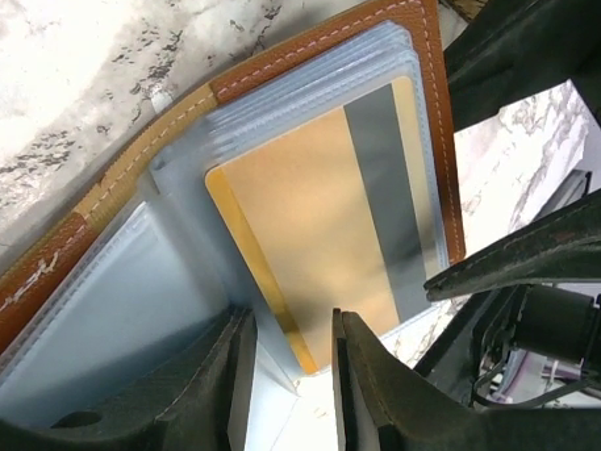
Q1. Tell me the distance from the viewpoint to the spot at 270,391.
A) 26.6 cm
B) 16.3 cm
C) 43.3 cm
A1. B) 16.3 cm

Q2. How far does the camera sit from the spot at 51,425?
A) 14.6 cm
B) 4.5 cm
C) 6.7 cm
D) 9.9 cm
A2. C) 6.7 cm

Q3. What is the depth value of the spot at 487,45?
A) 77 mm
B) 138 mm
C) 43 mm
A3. B) 138 mm

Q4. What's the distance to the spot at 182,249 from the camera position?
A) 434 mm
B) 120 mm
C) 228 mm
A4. B) 120 mm

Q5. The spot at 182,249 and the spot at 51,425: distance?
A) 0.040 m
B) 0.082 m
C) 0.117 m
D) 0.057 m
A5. D) 0.057 m

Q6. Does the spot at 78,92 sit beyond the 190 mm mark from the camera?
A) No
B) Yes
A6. A) No

